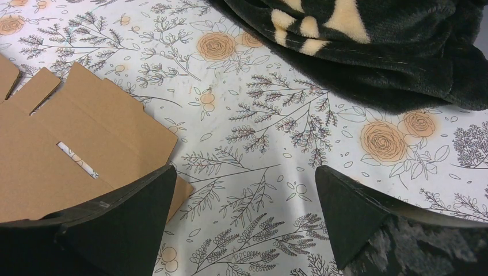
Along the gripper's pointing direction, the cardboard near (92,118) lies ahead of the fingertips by 0.070 m.
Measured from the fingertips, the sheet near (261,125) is 0.075 m away.
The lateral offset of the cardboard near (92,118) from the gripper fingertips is 0.132 m left.
